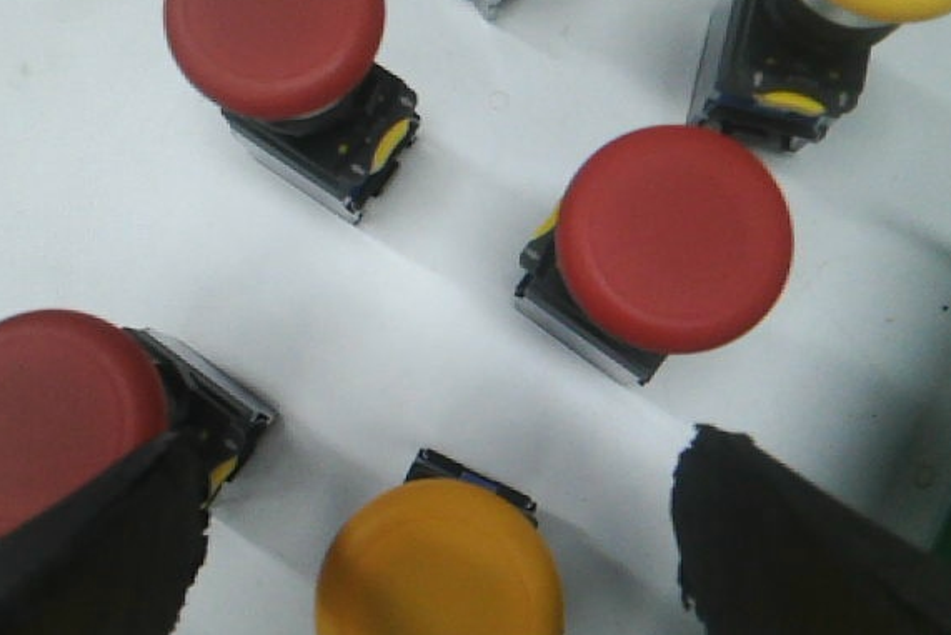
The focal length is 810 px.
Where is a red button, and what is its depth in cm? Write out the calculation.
Position in the image: (673, 242)
Endpoints: (557, 240), (791, 240)
Size in pixels = 791 − 557 = 234 px
Physical size ≈ 3.8 cm
Depth = focal length × physical size ÷ size in pixels = 810 × 3.8 ÷ 234 = 13.2 cm
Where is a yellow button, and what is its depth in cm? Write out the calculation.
Position in the image: (440, 617)
Endpoints: (317, 607), (562, 607)
Size in pixels = 562 − 317 = 245 px
Physical size ≈ 3.8 cm
Depth = focal length × physical size ÷ size in pixels = 810 × 3.8 ÷ 245 = 12.6 cm
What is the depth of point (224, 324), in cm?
20.8
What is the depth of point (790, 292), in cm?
20.7
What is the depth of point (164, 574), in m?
0.106
